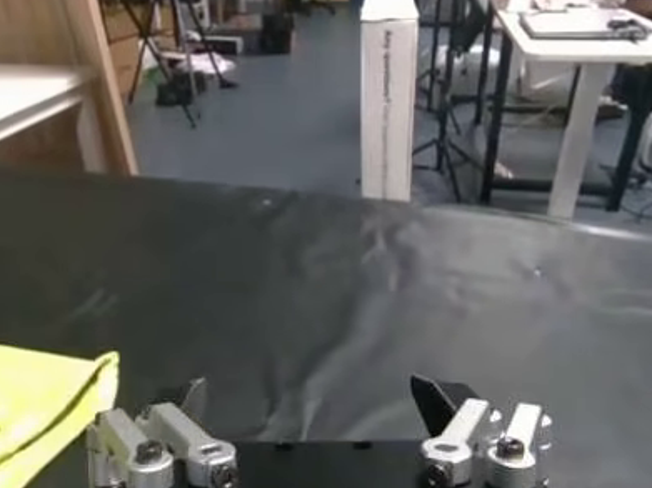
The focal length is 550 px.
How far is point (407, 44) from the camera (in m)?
1.110
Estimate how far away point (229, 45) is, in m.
4.983
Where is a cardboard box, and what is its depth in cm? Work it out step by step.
Pixel: (391, 14)
Endpoints: (362, 92), (414, 92)
Size in the image = 414 - 362 = 52 px
True size ≈ 10.9 cm
Depth = focal length · true size / size in the image = 550 · 10.9 / 52 = 115.3 cm
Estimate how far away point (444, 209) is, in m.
0.588
